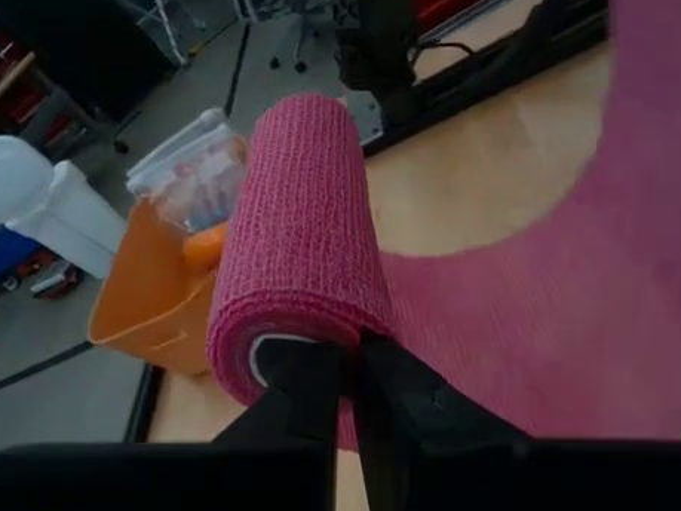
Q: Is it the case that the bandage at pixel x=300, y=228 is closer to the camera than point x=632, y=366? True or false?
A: True.
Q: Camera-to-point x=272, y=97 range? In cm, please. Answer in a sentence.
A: The estimated depth of point x=272, y=97 from the camera is 298.4 centimetres.
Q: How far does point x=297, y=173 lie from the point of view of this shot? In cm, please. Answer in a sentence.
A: The z-distance from the camera to point x=297, y=173 is 12.5 centimetres.
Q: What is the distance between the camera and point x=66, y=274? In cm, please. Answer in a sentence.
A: The distance between the lens and point x=66, y=274 is 283.7 centimetres.
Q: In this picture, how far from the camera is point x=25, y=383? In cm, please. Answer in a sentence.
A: Measured from the camera, point x=25, y=383 is 247.7 centimetres away.
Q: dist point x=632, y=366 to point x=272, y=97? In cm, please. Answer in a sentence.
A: The direct distance between point x=632, y=366 and point x=272, y=97 works out to 293.1 centimetres.
